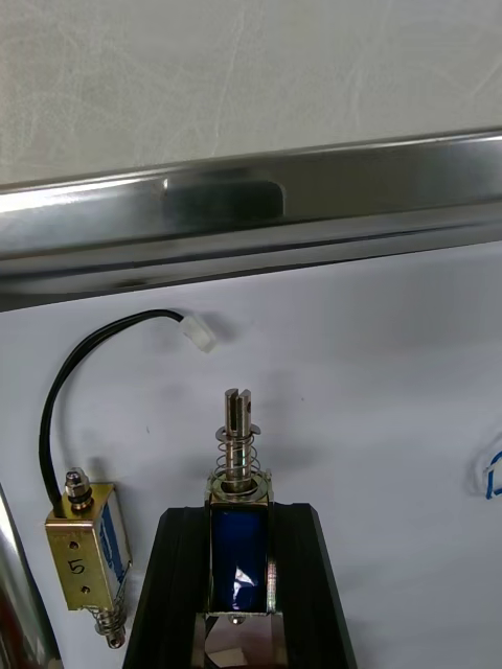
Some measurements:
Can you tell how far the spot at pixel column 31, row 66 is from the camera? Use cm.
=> About 9.1 centimetres.
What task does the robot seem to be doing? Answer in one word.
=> Picking
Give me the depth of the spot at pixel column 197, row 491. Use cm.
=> About 11.7 centimetres.
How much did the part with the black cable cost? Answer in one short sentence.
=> I can't tell its price from the photo.
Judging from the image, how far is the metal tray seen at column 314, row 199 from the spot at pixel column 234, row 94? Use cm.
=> About 4.2 centimetres.
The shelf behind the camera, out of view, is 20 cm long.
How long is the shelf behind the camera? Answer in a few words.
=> 20 cm long
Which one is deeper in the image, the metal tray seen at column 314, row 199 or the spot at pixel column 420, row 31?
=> The spot at pixel column 420, row 31.
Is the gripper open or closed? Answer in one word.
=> Closed
